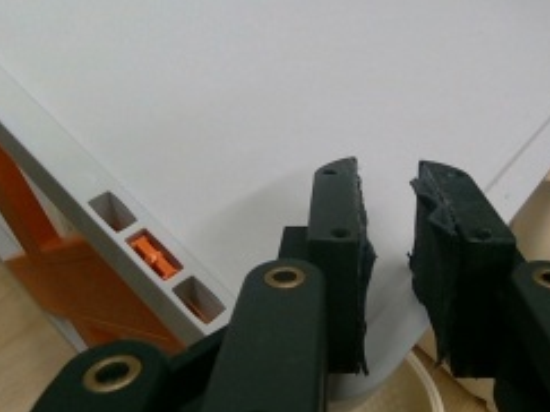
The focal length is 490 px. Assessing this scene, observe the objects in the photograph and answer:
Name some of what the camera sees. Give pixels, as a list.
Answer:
- orange box (53, 265)

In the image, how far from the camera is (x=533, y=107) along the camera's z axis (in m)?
0.158

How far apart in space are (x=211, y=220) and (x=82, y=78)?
63 millimetres

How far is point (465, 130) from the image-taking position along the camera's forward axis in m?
0.148

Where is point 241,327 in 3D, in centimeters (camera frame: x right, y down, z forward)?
(-0.4, 1.5, 6.4)

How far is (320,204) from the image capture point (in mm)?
87

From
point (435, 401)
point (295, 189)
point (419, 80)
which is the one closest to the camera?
point (295, 189)

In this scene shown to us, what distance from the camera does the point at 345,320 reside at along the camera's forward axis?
3.05 inches

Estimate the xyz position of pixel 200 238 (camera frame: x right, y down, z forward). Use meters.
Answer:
(-0.015, 0.007, 0.105)

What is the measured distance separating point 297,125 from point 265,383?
3.79 inches

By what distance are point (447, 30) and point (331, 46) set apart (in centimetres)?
4.9

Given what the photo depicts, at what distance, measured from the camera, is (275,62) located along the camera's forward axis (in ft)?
0.532

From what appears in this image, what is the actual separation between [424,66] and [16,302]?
0.231 metres

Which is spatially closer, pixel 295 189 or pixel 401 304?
pixel 401 304

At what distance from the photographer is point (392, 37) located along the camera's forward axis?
176 millimetres

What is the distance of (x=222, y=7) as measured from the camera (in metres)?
0.177

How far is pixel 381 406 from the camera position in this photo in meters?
0.209
